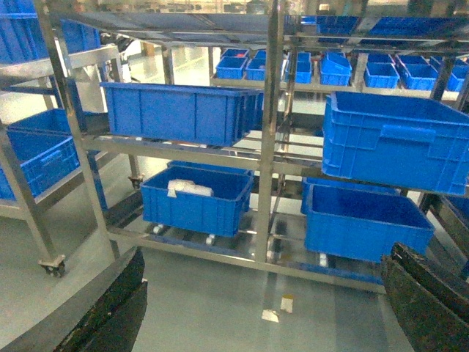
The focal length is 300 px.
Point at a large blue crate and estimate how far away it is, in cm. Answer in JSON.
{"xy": [215, 214], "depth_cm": 116.9}
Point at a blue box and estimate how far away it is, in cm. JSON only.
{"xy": [47, 158], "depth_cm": 122.9}
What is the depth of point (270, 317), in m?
1.182
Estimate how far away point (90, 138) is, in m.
0.997
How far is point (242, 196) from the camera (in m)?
1.188
